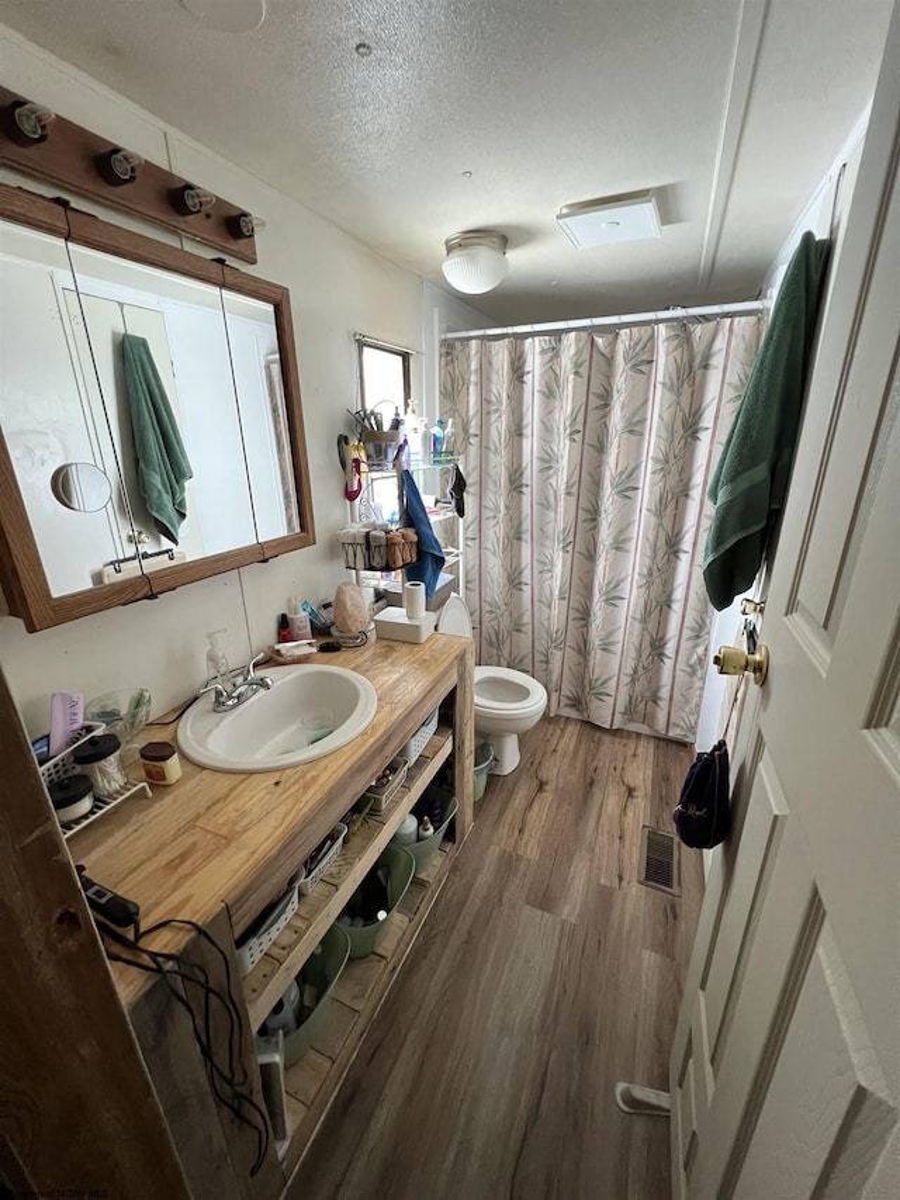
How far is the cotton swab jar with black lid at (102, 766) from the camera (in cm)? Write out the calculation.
Endpoints: (84, 740), (121, 793)
True size ≈ 12.3 cm
Size in the image = √((121 - 84)² + (793 - 740)²) = 65 px
Focal length ≈ 480 px
Distance from the camera = focal length · true size / size in the image = 480 · 12.3 / 65 = 90.8 cm
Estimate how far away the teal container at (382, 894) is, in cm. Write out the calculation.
Endpoints: (412, 851), (349, 958)
True size ≈ 37.6 cm
Size in the image = √((412 - 349)² + (958 - 851)²) = 124 px
Distance from the camera = focal length · true size / size in the image = 480 · 37.6 / 124 = 145.5 cm
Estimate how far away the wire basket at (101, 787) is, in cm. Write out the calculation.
Endpoints: (60, 827), (146, 780)
True size ≈ 18.3 cm
Size in the image = √((146 - 60)² + (827 - 780)²) = 98 px
Distance from the camera = focal length · true size / size in the image = 480 · 18.3 / 98 = 89.6 cm
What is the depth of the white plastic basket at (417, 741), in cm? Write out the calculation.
Endpoints: (438, 708), (401, 757)
True size ≈ 19.0 cm
Size in the image = √((438 - 401)² + (757 - 708)²) = 61 px
Distance from the camera = focal length · true size / size in the image = 480 · 19.0 / 61 = 149.5 cm
